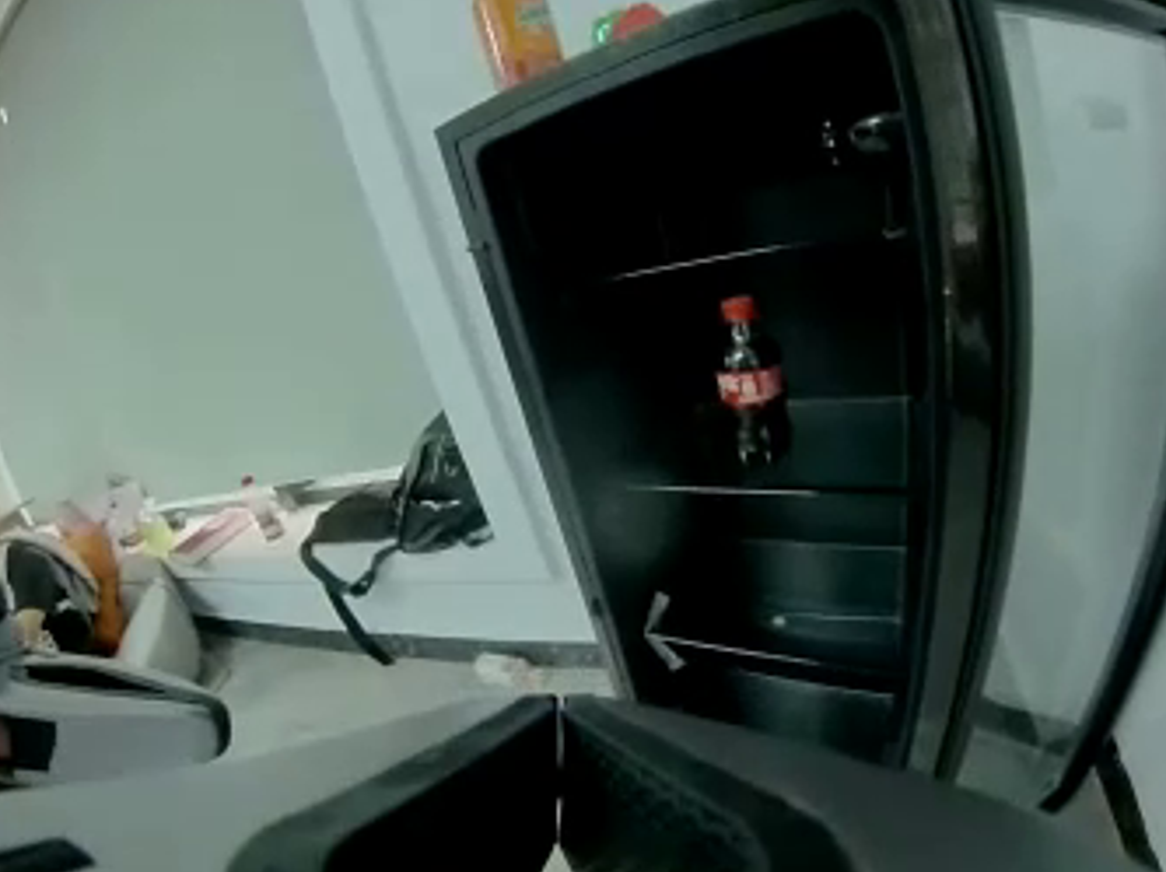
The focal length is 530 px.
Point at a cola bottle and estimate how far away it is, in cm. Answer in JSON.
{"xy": [754, 397], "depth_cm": 48.2}
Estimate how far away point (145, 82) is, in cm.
105.8
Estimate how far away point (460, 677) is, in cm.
132.2
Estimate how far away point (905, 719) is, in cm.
44.9
